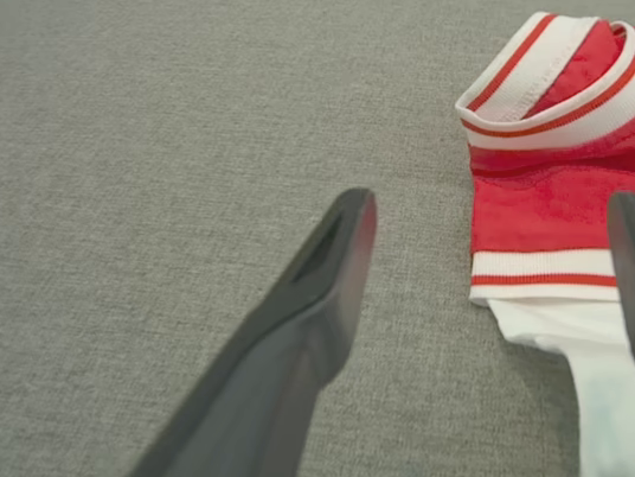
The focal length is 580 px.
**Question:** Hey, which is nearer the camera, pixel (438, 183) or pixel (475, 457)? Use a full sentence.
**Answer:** Of pixel (438, 183) and pixel (475, 457), the shallower in depth is pixel (475, 457).

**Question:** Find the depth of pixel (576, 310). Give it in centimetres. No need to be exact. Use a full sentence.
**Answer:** The distance between the lens and pixel (576, 310) is 17 cm.

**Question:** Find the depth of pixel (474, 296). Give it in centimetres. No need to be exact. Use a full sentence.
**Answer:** The z-distance from the camera to pixel (474, 296) is 19 cm.

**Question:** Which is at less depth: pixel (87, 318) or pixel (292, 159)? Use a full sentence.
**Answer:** Looking at pixel (87, 318) and pixel (292, 159), what sits nearer the lens is pixel (87, 318).

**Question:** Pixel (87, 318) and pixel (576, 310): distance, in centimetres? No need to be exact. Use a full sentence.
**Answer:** The vector from pixel (87, 318) to pixel (576, 310) has a length of 16 cm.

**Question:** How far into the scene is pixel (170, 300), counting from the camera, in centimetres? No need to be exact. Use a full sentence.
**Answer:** From the viewpoint of this photo, pixel (170, 300) is 21 cm away.

